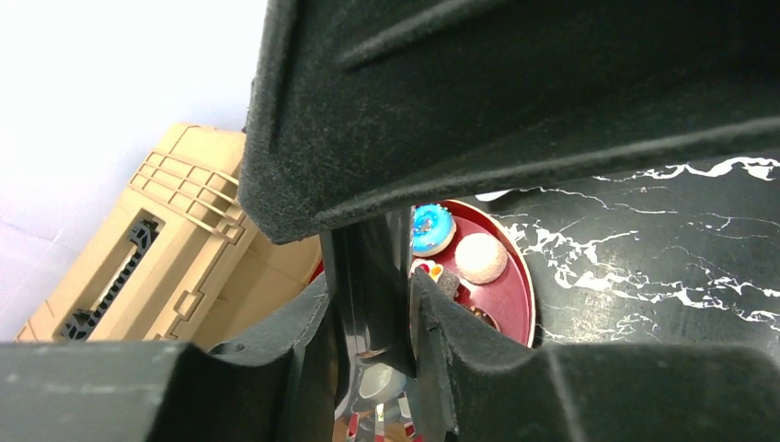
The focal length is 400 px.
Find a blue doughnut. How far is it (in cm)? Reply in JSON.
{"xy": [430, 229], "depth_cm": 47.5}
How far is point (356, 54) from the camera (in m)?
0.051
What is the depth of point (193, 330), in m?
0.411
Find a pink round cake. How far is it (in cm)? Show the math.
Location: (481, 259)
Endpoints: (457, 246), (504, 270)
Apparent size = √((504 − 457)² + (270 − 246)²) = 53 px
Physical size ≈ 5.6 cm
Distance = focal length × physical size / apparent size = 400 × 5.6 / 53 = 42.3 cm
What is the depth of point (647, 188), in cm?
40.6
